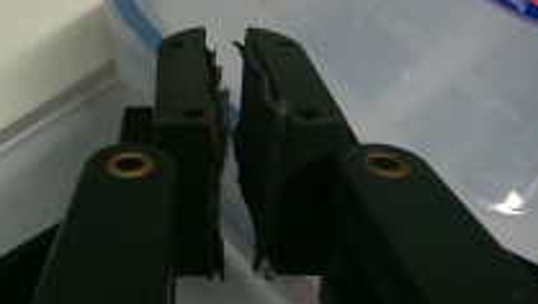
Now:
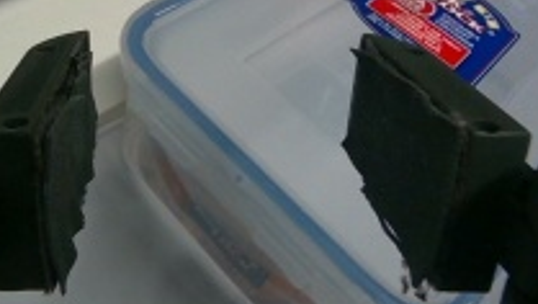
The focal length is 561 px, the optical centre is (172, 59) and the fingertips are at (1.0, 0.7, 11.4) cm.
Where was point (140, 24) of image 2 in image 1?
out of view
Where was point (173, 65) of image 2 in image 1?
[169, 14]
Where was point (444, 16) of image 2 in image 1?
out of view
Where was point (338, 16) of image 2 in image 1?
out of view
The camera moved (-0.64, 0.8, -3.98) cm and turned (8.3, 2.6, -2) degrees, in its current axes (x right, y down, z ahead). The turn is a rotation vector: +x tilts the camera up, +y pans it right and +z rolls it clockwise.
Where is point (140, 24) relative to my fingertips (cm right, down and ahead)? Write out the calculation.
In image 1: out of view, so can't triangulate
Depth ≈ 17.4 cm
Right of the camera = (x - centre x) · depth / focal length = (140 - 172) · 17.4 / 561 = -1.0 cm
Down from the camera = (y - centre y) · depth / focal length = (24 - 59) · 17.4 / 561 = -1.1 cm
From the fingertips = (right, down, depth) - fingertips = (-1.0, -1.1, 17.4) - (1.0, 0.7, 11.4) = (-2.0, -1.8, 6.0) cm
Between the fingers? no
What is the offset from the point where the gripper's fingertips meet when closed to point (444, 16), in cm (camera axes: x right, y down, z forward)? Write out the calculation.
In image 1: out of view, so can't triangulate
Depth ≈ 19.5 cm
Right of the camera = (x - centre x) · depth / focal length = (444 - 172) · 19.5 / 561 = 9.5 cm
Down from the camera = (y - centre y) · depth / focal length = (16 - 59) · 19.5 / 561 = -1.5 cm
From the fingertips = (right, down, depth) - fingertips = (9.5, -1.5, 19.5) - (1.0, 0.7, 11.4) = (8.5, -2.2, 8.1) cm
Between the fingers? no
